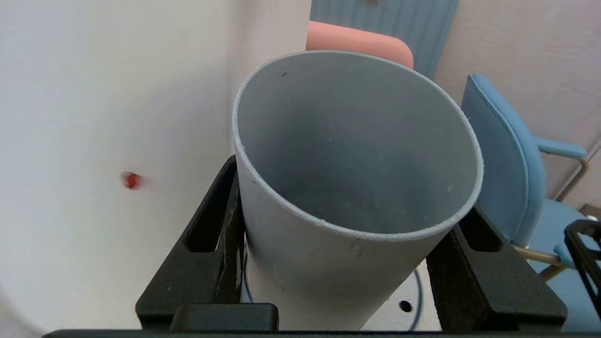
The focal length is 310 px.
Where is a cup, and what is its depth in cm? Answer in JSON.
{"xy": [359, 156], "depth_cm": 15.2}
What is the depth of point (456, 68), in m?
1.157
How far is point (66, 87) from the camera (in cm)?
11.5
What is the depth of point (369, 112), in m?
0.139
